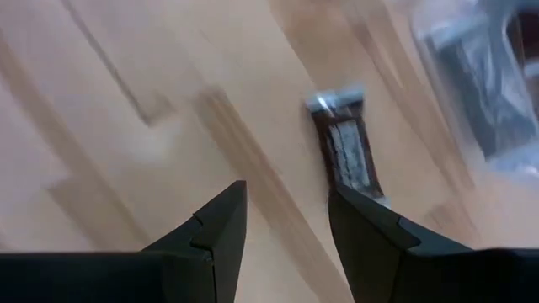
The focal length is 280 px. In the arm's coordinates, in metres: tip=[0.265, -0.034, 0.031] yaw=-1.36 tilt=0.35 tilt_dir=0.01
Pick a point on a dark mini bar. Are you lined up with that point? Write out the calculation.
Dark mini bar: at (347, 151)
Going straight down, the gripper lands at: (282, 182)
Gap right in the picture ~ 0.036 m
Gap up in the picture ~ 0.018 m
Picture right, in the arm's axes = (cos(yaw), sin(yaw)) = (cos(-1.36), sin(-1.36)) = (0.209, -0.978)
Picture up, in the arm's axes = (-sin(yaw), cos(yaw)) = (0.978, 0.209)
Move = gap right * picture right + gap up * picture up = 0.036 * (0.209, -0.978) + 0.018 * (0.978, 0.209) = (0.025, -0.031) m
Target = tip + move = (0.265, -0.034) + (0.025, -0.031) = (0.290, -0.065) m
Distance to move = sqrt(0.025**2 + (-0.031)**2) = 0.040 m
Lined up (within 0.02 m)? 0.040 >= 0.02, so no
